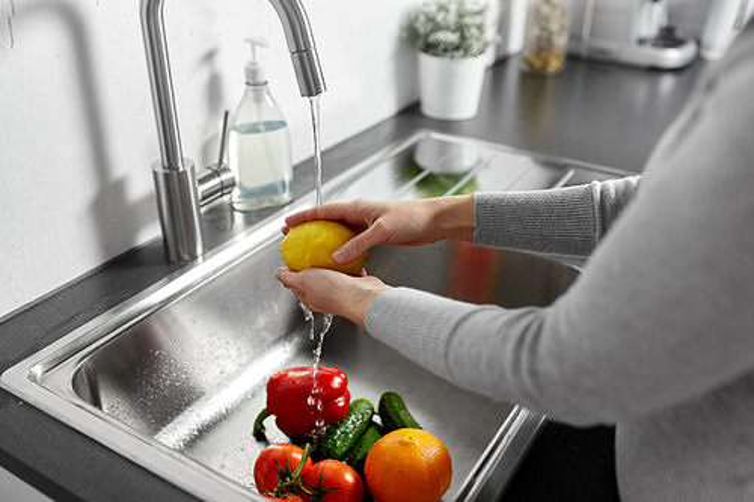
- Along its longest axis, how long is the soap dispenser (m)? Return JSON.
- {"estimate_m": 0.201}
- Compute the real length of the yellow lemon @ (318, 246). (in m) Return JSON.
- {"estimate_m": 0.085}
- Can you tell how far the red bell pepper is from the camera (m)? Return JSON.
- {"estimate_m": 1.021}
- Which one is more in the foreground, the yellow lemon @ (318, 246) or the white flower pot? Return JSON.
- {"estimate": "yellow lemon"}
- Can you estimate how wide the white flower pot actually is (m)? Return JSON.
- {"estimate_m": 0.120}
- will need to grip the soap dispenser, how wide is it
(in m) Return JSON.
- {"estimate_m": 0.071}
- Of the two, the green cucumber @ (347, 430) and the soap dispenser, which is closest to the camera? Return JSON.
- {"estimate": "green cucumber"}
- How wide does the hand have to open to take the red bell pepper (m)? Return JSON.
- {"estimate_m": 0.066}
